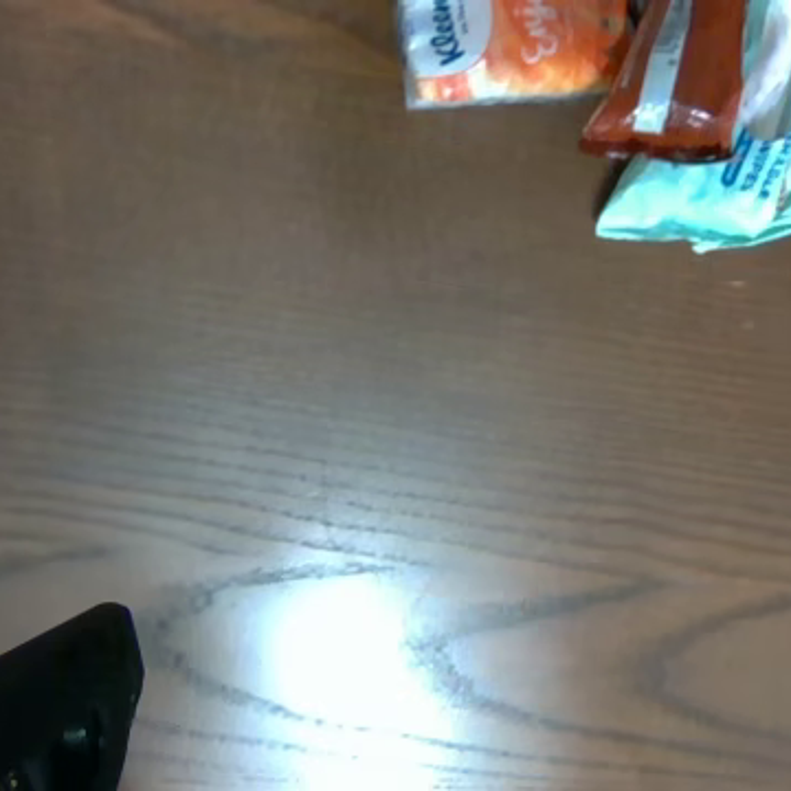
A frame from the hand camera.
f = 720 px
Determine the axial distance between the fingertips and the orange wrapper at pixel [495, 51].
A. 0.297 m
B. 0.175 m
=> B
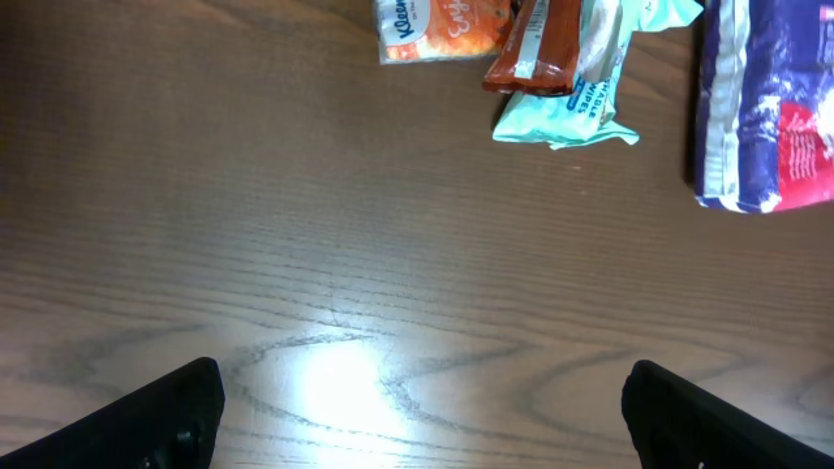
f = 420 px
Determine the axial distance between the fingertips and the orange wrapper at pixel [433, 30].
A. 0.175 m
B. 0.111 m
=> A
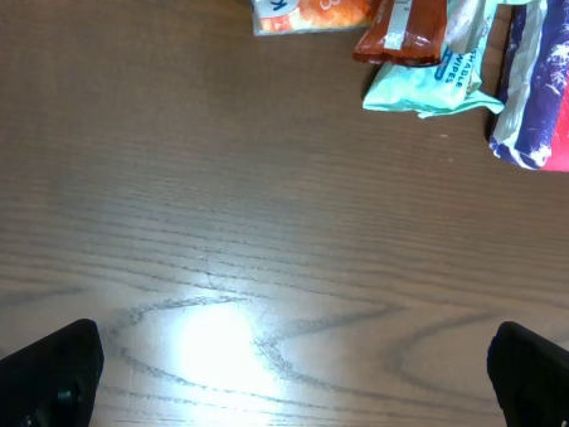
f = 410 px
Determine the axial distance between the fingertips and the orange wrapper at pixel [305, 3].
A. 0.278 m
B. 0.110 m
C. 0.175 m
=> C
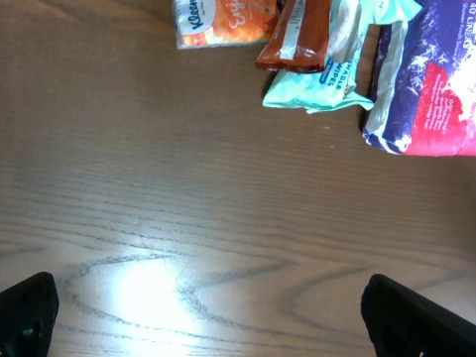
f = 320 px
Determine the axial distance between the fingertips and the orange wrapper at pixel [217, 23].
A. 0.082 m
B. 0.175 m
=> B
